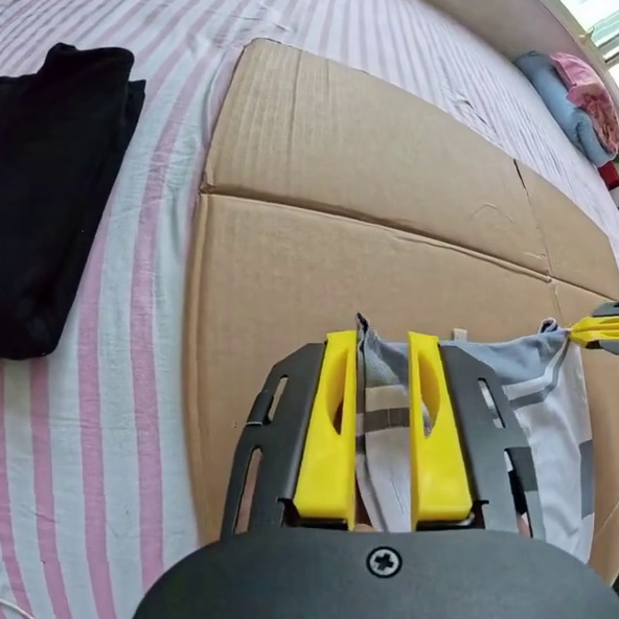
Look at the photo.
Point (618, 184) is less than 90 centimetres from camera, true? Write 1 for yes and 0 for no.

0

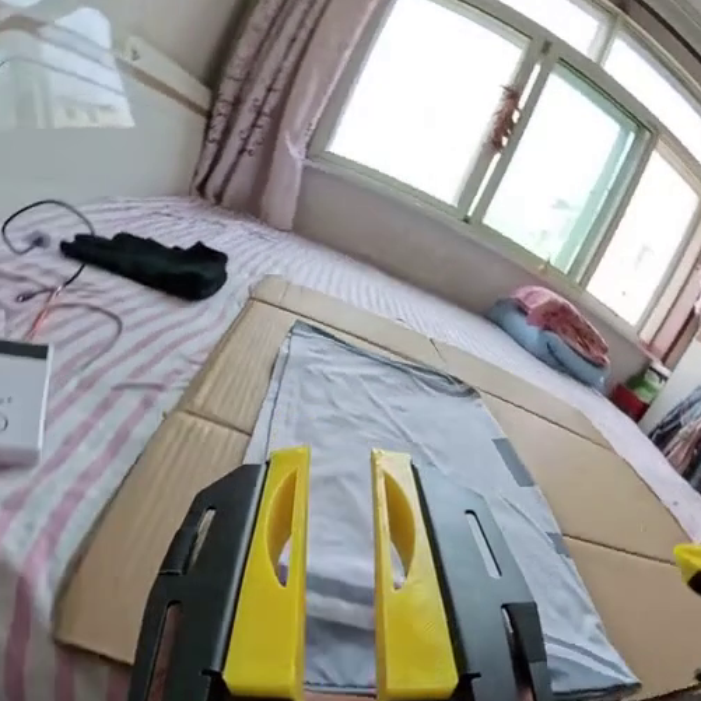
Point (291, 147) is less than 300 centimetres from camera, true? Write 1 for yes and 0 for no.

1

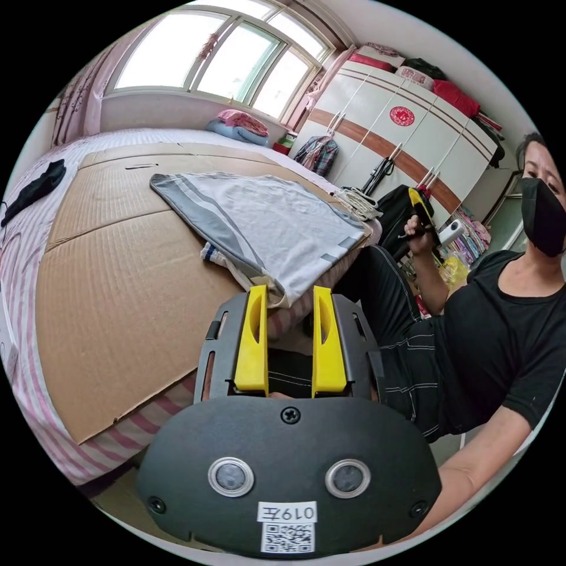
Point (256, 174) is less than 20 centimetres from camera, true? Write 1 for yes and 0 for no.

0

